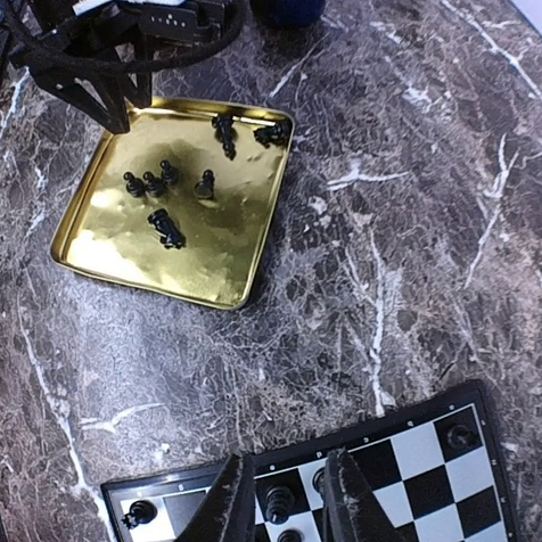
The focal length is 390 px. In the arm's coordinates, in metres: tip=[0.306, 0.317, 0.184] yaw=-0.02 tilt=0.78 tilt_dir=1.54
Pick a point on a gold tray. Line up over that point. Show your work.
Gold tray: pixel (105, 239)
Spot straight below the gripper: (287, 425)
Offset right in the image ≈ -0.150 m
Offset up in the image ≈ 0.138 m
Image right, in the arm's axes = (cos(yaw), sin(yaw)) = (cos(-0.02), sin(-0.02)) = (1.000, -0.020)
Image up, in the arm's axes = (-sin(yaw), cos(yaw)) = (0.020, 1.000)
Move = offset right × image right + offset up × image up = -0.150 × (1.000, -0.020) + 0.138 × (0.020, 1.000) = (-0.147, 0.141) m
Target = tip + move = (0.306, 0.317) + (-0.147, 0.141) = (0.159, 0.458) m
Length of the move = √((-0.147)² + 0.141²) = 0.204 m
Lined up before the move (within 0.02 m)? 0.204 ≥ 0.02, so no
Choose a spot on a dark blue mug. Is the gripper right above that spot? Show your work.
Dark blue mug: pixel (279, 11)
Spot straight below the gripper: (287, 425)
Offset right in the image ≈ -0.009 m
Offset up in the image ≈ 0.384 m
Image right, in the arm's axes = (cos(yaw), sin(yaw)) = (cos(-0.02), sin(-0.02)) = (1.000, -0.020)
Image up, in the arm's axes = (-sin(yaw), cos(yaw)) = (0.020, 1.000)
Move = offset right × image right + offset up × image up = -0.009 × (1.000, -0.020) + 0.384 × (0.020, 1.000) = (-0.001, 0.384) m
Target = tip + move = (0.306, 0.317) + (-0.001, 0.384) = (0.305, 0.701) m
Length of the move = √((-0.001)² + 0.384²) = 0.384 m
Lined up (within 0.02 m)? 0.384 ≥ 0.02, so no
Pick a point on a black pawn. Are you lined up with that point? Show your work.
Black pawn: pixel (134, 186)
Spot straight below the gripper: (287, 425)
Offset right in the image ≈ -0.127 m
Offset up in the image ≈ 0.183 m
Image right, in the arm's axes = (cos(yaw), sin(yaw)) = (cos(-0.02), sin(-0.02)) = (1.000, -0.020)
Image up, in the arm's axes = (-sin(yaw), cos(yaw)) = (0.020, 1.000)
Move = offset right × image right + offset up × image up = -0.127 × (1.000, -0.020) + 0.183 × (0.020, 1.000) = (-0.123, 0.186) m
Target = tip + move = (0.306, 0.317) + (-0.123, 0.186) = (0.183, 0.503) m
Length of the move = √((-0.123)² + 0.186²) = 0.223 m
Lined up (within 0.02 m)? 0.223 ≥ 0.02, so no
